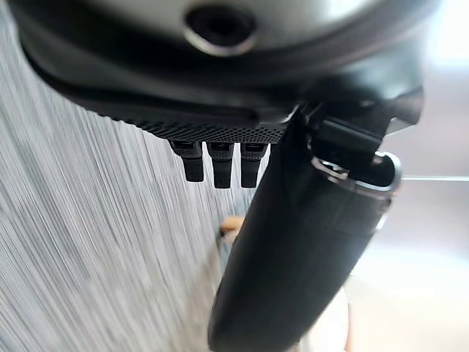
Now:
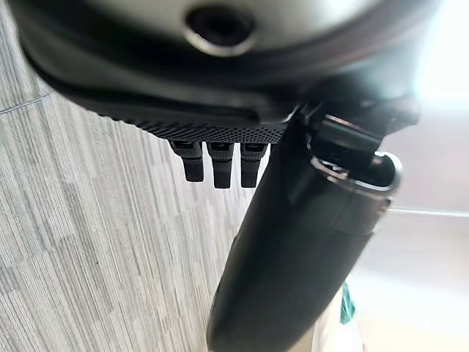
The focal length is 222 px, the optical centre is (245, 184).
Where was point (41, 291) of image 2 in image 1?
[2, 256]
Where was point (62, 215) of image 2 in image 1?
[16, 175]
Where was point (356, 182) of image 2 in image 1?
on the gripper
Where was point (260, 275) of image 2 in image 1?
on the gripper
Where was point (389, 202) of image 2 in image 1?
on the gripper
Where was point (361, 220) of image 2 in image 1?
on the gripper
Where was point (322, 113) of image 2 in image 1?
on the gripper
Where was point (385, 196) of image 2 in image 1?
on the gripper
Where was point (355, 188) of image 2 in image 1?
on the gripper
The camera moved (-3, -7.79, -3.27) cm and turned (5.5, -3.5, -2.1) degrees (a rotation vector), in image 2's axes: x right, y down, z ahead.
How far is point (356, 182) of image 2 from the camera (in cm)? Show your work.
Same point in image 1: it moves with the camera, so can't triangulate
Depth by eye ≈ 6.3 cm
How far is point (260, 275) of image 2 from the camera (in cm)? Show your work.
Same point in image 1: it moves with the camera, so can't triangulate
Depth by eye ≈ 7.5 cm
